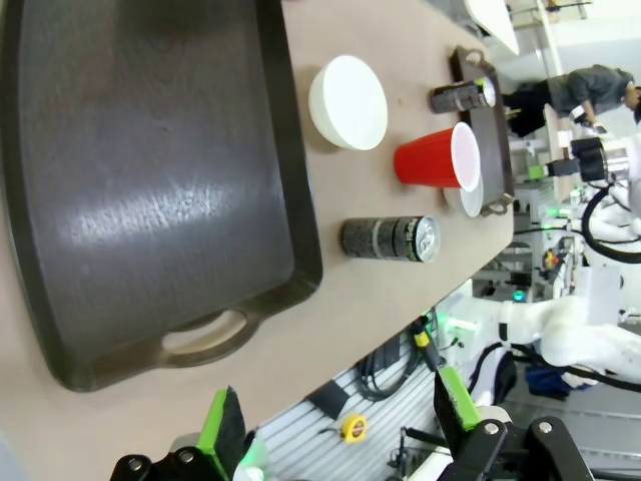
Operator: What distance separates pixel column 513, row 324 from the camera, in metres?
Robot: 0.836 m from the camera.
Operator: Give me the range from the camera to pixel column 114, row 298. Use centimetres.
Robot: 25.9 cm.
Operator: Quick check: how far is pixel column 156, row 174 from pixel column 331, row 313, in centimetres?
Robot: They're about 26.3 cm apart.
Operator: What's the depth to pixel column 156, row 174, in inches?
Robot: Its depth is about 11.1 in.
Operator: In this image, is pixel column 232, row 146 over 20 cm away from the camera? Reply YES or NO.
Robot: YES
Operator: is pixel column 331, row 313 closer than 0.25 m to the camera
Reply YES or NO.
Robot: NO
